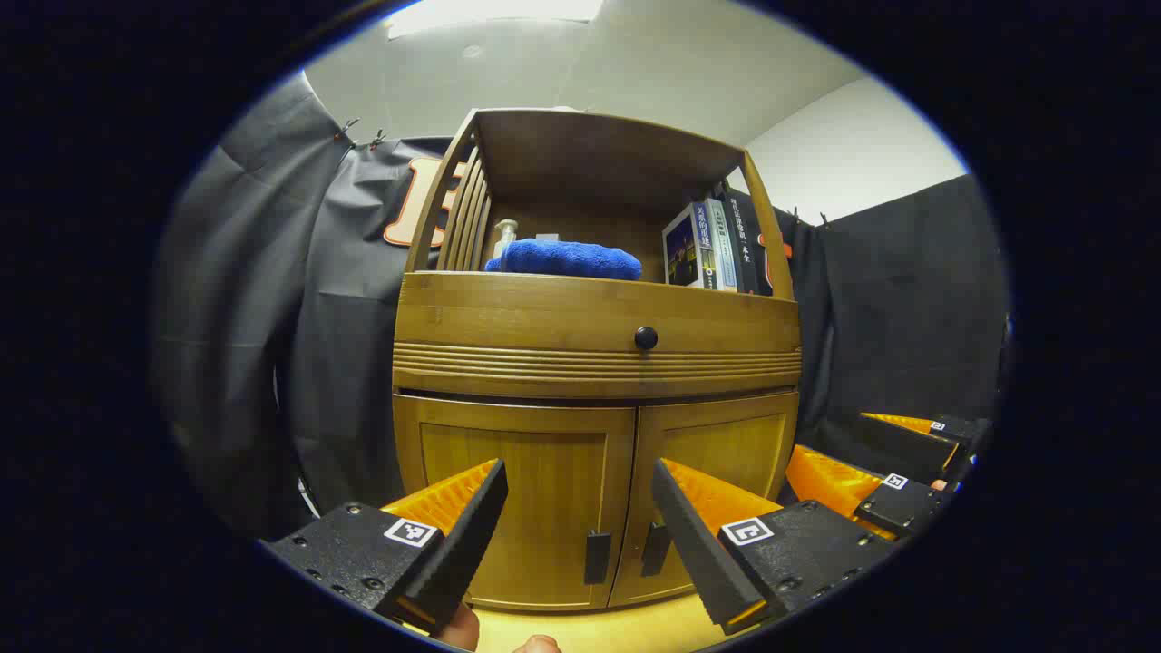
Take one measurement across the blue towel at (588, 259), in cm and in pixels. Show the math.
True size ~ 16.7 cm
Edge pixels: (501, 254), (639, 263)
Apparent size = sqrt((639 - 501)**2 + (263 - 254)**2) = 138 px
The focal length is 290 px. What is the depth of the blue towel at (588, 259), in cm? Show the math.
Distance = focal length * true size / apparent size = 290 * 16.7 / 138 = 35.1 cm
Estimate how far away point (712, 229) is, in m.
0.484
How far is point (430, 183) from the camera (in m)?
0.636
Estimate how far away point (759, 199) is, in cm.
40.1
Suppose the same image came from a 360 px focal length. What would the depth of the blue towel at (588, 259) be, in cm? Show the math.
Distance = focal length * true size / apparent size = 360 * 16.7 / 138 = 43.6 cm
